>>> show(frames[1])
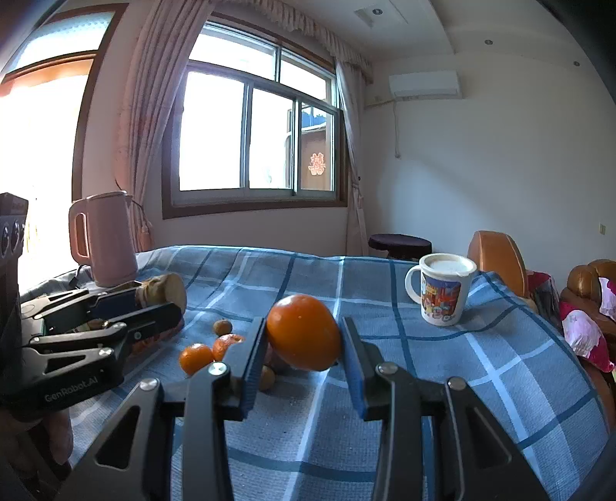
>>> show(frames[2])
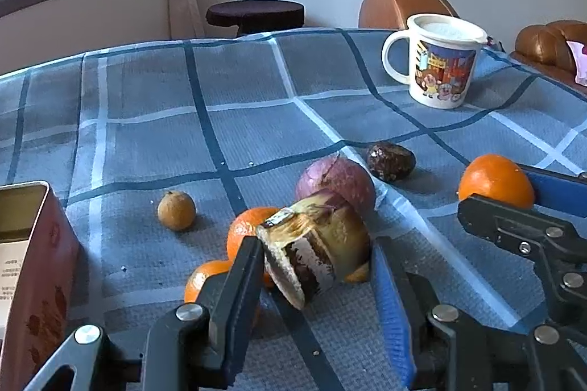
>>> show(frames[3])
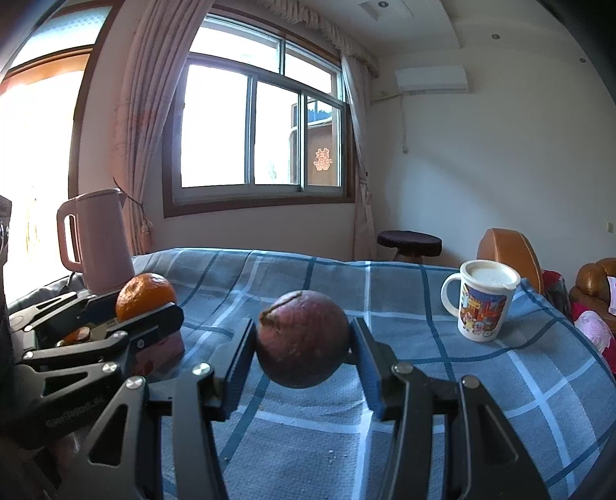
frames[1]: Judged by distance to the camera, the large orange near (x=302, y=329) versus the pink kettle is closer.
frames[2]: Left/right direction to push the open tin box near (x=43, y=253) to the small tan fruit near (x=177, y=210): right.
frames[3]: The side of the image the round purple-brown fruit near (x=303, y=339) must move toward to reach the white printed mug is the right.
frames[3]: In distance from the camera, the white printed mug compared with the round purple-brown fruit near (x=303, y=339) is farther.
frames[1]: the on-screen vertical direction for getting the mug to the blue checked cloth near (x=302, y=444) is down
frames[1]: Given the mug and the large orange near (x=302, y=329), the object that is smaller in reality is the large orange.
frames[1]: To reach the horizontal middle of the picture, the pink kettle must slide right.
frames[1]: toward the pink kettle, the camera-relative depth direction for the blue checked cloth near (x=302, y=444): farther
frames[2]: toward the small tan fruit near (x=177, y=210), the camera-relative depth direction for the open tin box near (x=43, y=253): farther
